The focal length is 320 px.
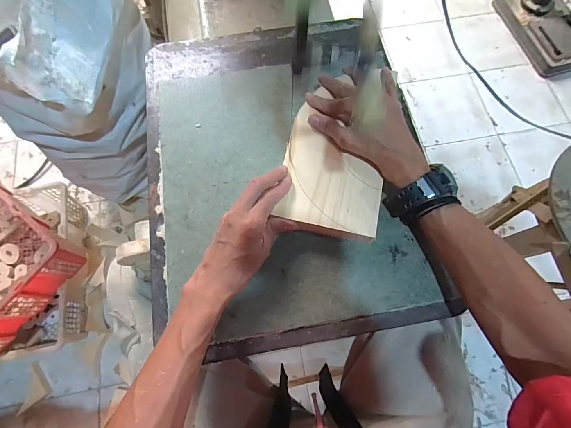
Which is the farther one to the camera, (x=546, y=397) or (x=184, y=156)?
(x=184, y=156)

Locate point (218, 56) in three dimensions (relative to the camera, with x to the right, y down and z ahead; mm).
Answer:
(-102, -241, 489)

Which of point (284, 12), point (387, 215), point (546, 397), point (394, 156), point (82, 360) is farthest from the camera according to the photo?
point (82, 360)

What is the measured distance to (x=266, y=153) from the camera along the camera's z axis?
42.5 centimetres

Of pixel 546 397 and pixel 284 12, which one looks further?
pixel 284 12

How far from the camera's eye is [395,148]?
35.6 centimetres

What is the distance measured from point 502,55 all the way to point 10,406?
7.148ft

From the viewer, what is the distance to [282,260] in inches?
14.80

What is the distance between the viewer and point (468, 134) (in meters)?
1.232

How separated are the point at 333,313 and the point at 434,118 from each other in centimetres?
116.4

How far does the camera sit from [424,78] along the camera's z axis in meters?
1.315

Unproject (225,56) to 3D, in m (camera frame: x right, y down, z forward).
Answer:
(-0.091, -0.241, 0.489)

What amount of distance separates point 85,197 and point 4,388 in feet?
2.009

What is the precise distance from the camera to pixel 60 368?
0.982 metres

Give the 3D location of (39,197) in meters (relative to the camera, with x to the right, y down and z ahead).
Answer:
(-0.780, -0.051, 1.010)

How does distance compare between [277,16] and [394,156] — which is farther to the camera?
[277,16]

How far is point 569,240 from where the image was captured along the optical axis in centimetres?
44.3

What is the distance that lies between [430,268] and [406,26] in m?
1.460

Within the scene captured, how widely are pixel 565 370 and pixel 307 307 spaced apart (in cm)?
22.4

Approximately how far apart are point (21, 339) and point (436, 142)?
1.527 m

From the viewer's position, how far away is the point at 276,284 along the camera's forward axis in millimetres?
366

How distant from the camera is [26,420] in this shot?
0.899m

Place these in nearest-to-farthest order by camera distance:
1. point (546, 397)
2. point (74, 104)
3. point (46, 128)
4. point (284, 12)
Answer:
point (546, 397) < point (284, 12) < point (74, 104) < point (46, 128)
